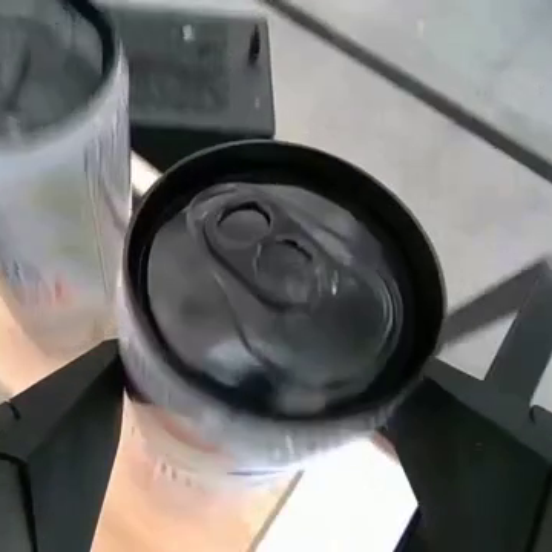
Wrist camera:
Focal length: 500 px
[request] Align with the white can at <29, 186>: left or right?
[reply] left
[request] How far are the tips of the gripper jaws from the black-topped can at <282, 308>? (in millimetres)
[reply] 28
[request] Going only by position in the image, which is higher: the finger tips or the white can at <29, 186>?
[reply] The white can at <29, 186>
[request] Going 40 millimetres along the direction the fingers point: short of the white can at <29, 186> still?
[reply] No
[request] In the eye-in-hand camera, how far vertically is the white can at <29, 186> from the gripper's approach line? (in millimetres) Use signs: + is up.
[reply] 35
